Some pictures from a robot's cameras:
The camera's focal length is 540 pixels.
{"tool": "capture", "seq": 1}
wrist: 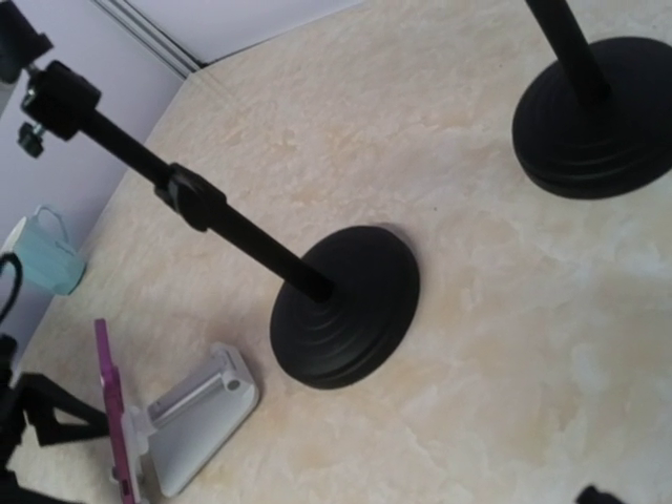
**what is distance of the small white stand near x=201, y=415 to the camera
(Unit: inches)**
15.2 in

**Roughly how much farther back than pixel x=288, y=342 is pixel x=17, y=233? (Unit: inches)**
14.7 in

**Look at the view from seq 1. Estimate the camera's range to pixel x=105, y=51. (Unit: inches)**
33.9 in

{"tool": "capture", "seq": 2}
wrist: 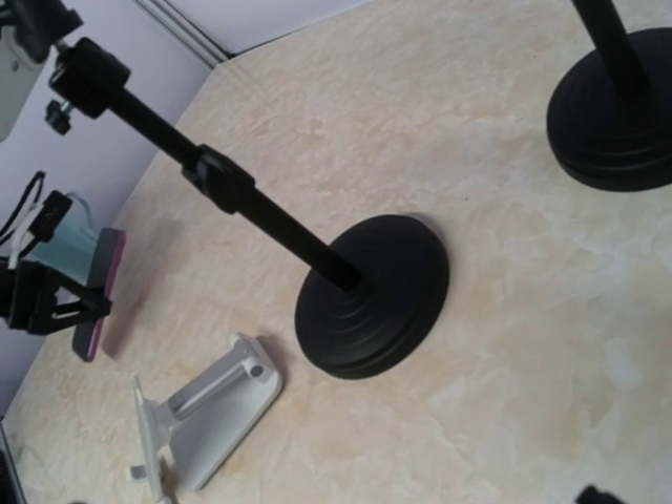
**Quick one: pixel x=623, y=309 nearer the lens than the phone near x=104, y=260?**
yes

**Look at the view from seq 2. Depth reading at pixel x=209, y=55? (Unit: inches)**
37.0 in

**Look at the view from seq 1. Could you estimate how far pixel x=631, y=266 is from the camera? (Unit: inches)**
9.2 in

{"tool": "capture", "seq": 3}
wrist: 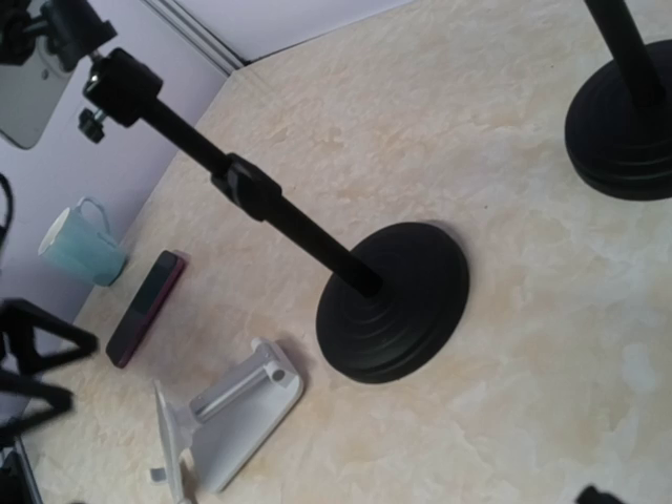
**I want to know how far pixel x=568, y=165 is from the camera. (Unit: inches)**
12.1 in

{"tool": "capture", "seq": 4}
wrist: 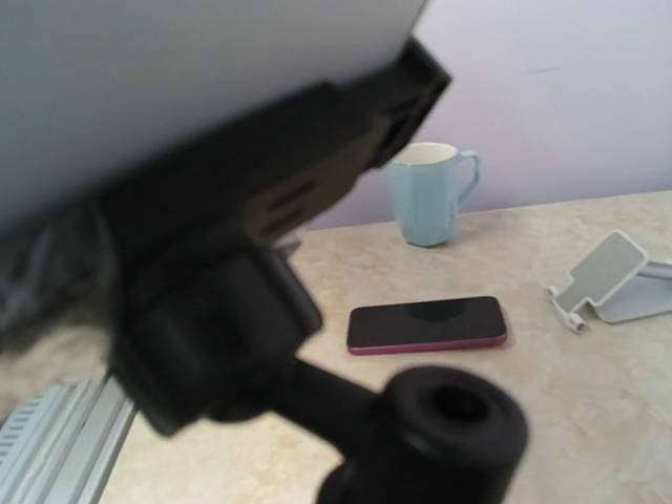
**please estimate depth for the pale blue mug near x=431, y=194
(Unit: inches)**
23.6 in

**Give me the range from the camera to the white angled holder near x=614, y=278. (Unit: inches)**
17.7 in

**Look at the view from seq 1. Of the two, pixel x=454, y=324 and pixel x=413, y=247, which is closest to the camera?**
pixel x=454, y=324

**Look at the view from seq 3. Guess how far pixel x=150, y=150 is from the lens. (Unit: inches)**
35.6 in

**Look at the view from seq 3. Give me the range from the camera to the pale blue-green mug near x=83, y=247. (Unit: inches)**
27.8 in

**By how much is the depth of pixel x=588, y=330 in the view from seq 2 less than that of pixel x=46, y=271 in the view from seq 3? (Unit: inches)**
22.8 in

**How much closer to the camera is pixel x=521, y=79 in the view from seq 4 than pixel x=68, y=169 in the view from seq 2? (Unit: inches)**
5.5 in

